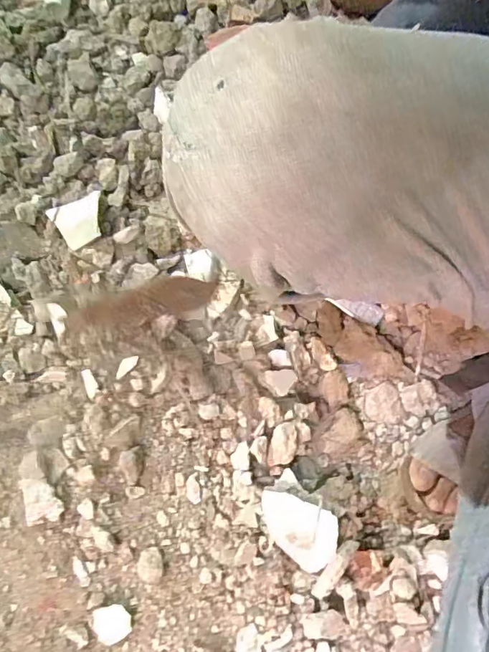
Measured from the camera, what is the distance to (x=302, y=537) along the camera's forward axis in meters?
0.474

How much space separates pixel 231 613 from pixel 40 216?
0.501 m

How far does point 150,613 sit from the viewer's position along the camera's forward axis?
1.553 ft

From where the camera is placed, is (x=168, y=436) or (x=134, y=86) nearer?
(x=168, y=436)

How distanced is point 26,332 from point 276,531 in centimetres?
34.3

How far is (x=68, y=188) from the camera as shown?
59.1 cm

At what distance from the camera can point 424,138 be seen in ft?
0.640

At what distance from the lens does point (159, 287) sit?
425mm

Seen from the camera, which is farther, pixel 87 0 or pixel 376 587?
pixel 87 0

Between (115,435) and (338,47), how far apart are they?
1.364ft

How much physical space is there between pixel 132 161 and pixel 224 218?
1.481ft

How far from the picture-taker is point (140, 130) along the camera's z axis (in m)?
0.616

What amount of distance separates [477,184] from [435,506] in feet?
1.294

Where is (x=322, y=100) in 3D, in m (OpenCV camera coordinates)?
(0.029, -0.083, 0.174)

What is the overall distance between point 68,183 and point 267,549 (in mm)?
490

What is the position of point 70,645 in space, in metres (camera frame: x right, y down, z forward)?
(-0.173, 0.319, 0.469)

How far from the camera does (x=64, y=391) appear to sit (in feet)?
1.681

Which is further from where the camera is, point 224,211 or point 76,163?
point 76,163

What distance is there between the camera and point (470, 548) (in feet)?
1.051

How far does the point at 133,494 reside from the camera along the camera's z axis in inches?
19.56

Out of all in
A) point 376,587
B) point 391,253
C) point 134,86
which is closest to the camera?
point 391,253

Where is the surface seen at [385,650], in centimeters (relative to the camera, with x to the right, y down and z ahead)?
(13.8, 31.9, 46.2)

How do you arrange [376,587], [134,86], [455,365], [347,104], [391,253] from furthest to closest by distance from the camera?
1. [134,86]
2. [455,365]
3. [376,587]
4. [391,253]
5. [347,104]
